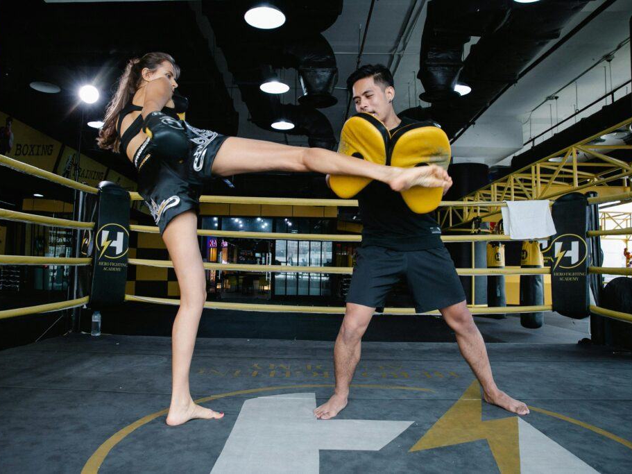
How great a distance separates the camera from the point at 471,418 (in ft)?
4.01

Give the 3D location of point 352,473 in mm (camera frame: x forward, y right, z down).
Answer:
(879, 79, 525)

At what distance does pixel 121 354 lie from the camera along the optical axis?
6.38 feet

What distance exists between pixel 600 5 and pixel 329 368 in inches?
212

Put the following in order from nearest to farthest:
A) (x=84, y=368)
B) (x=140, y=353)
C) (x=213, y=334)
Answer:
(x=84, y=368), (x=140, y=353), (x=213, y=334)

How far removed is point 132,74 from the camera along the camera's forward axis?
131 cm

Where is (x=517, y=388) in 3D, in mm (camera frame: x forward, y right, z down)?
(1555, 776, 584)

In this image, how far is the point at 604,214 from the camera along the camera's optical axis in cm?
1144

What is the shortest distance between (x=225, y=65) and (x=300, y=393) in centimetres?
577

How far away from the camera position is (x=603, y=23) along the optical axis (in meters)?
5.23

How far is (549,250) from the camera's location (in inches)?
96.7

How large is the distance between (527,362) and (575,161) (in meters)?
3.95

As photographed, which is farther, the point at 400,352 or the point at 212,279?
the point at 212,279

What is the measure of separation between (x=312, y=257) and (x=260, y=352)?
884cm

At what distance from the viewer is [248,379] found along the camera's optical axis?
5.20 ft

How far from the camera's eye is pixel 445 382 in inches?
63.6

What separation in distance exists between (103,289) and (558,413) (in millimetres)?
2168

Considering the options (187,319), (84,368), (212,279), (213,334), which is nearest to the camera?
(187,319)

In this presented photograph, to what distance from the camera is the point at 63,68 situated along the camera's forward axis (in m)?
4.24

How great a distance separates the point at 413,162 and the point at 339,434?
0.80 m

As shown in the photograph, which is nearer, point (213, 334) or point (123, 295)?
point (123, 295)

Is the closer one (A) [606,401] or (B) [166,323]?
(A) [606,401]

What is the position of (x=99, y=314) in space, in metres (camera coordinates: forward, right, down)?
(2.51, -1.40, 0.50)
